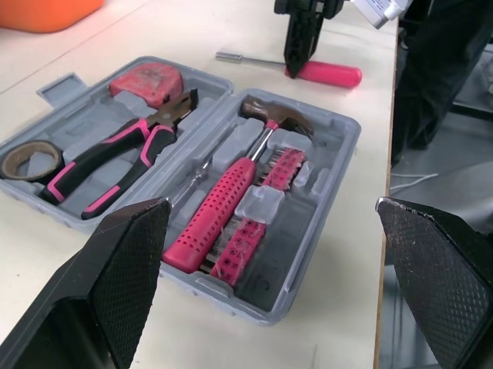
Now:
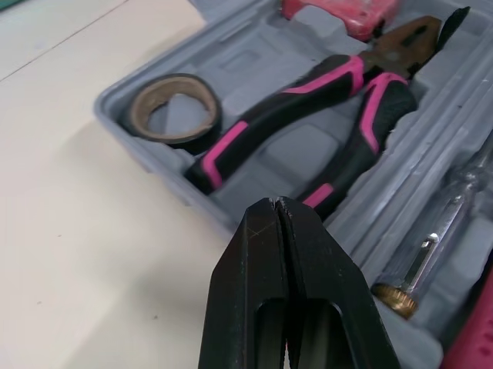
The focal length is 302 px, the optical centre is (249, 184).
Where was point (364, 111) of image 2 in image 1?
[143, 147]
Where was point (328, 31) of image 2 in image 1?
[133, 105]
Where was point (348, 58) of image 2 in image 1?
[138, 119]
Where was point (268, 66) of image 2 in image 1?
[95, 129]
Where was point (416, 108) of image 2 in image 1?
[175, 142]
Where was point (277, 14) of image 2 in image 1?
[107, 96]
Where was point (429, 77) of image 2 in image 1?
[185, 124]
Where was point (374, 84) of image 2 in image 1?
[151, 132]
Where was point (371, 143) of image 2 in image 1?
[145, 162]
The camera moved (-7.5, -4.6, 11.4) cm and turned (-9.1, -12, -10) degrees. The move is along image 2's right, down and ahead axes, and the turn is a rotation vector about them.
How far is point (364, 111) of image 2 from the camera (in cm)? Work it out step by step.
Match in image 1: (143, 147)
Lens distortion: small
Corrected for the turn = (143, 147) rotated by (9.1, 12, 10) degrees = (219, 88)
Shift in x = 219 - 364 = -145 px
Pixels from centre = 219 - 249 = -30 px
Depth = (focal length * move right - pixels from centre * move ahead) / shift = (302 * (-7.5) - (-30) * 11.4) / (-145) = (-2265 - (-342)) / (-145) = -1923 / (-145) = 13.3 cm
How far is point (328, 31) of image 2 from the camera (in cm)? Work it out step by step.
Match in image 1: (133, 105)
Lens distortion: small
Corrected for the turn = (133, 105) rotated by (9.1, 12, 10) degrees = (216, 43)
Shift in x = 216 - 328 = -112 px
Pixels from centre = 216 - 249 = -33 px
Depth = (focal length * move right - pixels from centre * move ahead) / shift = (302 * (-7.5) - (-33) * 11.4) / (-112) = (-2265 - (-376.2)) / (-112) = -1888.8 / (-112) = 16.9 cm
